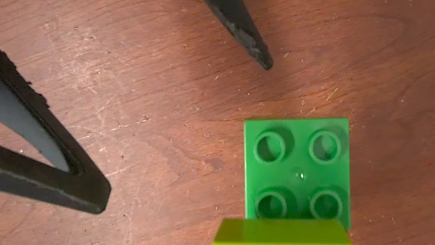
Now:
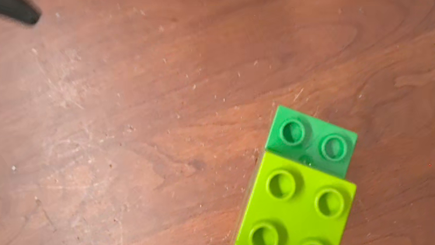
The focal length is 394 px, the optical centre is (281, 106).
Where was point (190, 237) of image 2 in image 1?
[204, 240]
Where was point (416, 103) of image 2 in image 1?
out of view
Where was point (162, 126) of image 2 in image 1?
[179, 118]
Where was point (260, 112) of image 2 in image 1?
[287, 110]
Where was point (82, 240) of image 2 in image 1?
[90, 233]
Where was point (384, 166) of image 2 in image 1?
[423, 181]
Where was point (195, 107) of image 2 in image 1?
[217, 100]
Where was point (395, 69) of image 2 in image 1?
out of view
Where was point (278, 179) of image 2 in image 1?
moved
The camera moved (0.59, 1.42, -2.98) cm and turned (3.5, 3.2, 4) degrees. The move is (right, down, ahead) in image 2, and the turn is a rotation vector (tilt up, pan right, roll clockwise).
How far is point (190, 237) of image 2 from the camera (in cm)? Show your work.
In image 1: (204, 240)
Lens distortion: small, but non-square pixels can throw off triangulation
Depth: about 27.2 cm
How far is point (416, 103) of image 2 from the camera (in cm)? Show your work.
In image 1: out of view, so can't triangulate
Depth: about 28.4 cm
